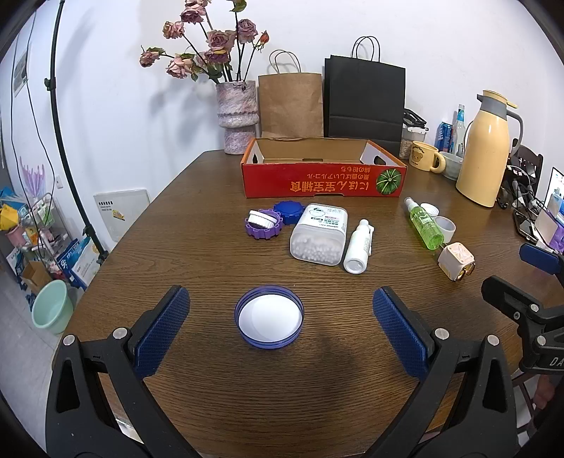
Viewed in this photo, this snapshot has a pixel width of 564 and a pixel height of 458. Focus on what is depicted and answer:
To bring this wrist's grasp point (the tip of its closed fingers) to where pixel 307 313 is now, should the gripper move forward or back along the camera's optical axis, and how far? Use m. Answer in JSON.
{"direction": "forward", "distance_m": 0.076}

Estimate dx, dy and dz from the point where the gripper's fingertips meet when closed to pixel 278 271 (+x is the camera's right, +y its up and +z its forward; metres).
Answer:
(-0.002, -0.023, 0.126)

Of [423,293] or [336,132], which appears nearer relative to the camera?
[423,293]

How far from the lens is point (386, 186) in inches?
15.46

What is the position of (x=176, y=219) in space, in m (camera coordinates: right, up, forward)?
(-0.187, 0.007, 0.357)

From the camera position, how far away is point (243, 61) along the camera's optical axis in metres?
0.568

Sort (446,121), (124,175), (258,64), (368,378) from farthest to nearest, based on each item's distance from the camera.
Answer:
(124,175) → (446,121) → (258,64) → (368,378)

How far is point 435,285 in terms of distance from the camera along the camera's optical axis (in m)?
0.218

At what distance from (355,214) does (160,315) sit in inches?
13.23

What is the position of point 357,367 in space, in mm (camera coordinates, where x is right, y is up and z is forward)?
(68, -128, 152)

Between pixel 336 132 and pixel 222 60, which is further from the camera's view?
pixel 336 132

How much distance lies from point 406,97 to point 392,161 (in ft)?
1.422

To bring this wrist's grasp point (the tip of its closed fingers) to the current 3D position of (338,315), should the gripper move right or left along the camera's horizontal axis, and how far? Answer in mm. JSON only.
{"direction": "right", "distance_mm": 60}

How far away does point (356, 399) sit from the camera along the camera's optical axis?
0.127 metres

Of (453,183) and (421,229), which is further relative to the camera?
(453,183)

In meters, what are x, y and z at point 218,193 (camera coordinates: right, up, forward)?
(-0.128, 0.062, 0.434)

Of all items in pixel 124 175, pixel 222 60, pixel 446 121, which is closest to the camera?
pixel 222 60

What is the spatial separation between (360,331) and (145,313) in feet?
0.615

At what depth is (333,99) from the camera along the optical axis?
549mm

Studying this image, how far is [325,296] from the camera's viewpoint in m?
0.223

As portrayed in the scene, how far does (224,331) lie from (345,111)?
2.068 feet

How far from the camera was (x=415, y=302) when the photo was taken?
0.203 m

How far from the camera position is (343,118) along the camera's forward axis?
57.9 cm

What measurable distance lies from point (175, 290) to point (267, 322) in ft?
0.416

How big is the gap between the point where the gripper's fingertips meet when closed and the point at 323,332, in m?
0.099

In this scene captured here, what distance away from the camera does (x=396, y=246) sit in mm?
285

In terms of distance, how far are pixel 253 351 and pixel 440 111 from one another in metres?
0.976
